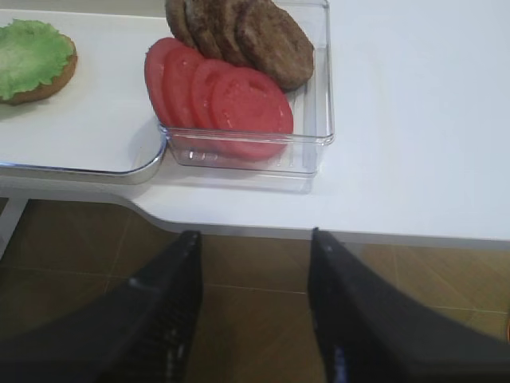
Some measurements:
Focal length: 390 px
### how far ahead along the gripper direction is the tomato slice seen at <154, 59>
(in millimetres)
~201 millimetres

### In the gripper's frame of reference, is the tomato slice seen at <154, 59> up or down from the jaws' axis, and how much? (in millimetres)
44 millimetres up

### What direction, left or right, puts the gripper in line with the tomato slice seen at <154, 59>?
left

